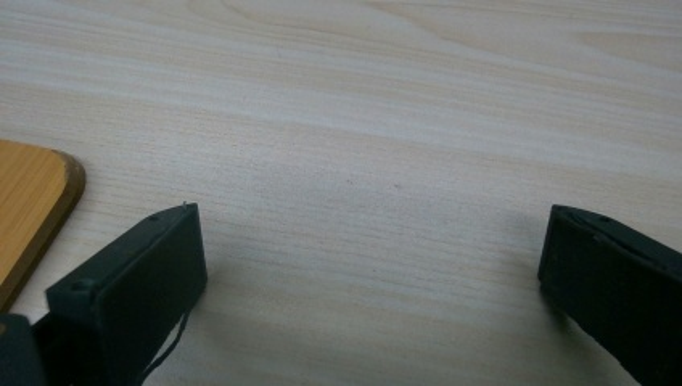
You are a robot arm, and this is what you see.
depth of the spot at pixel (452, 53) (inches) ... 5
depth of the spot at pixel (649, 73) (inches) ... 5
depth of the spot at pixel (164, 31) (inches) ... 6
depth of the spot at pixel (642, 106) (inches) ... 5
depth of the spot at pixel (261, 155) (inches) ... 5
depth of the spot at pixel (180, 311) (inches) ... 3
